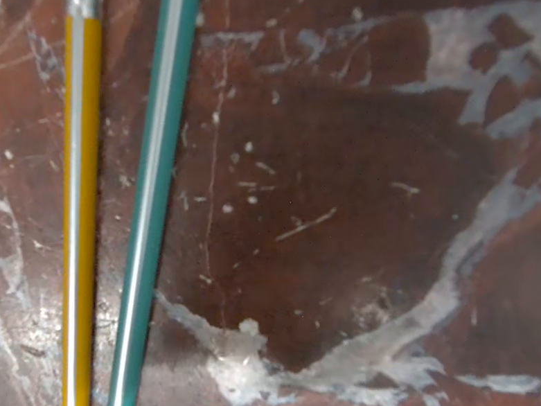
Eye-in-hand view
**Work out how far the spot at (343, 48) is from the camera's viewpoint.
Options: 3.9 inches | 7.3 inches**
3.9 inches

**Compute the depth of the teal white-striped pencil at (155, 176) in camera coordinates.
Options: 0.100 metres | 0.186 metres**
0.100 metres

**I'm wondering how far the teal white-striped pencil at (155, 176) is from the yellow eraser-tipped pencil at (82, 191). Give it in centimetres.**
1.7 centimetres

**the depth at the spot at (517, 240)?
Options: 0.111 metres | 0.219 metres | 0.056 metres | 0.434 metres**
0.111 metres

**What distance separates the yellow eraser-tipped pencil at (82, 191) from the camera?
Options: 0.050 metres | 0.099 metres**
0.099 metres

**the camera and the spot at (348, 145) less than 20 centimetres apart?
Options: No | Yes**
Yes

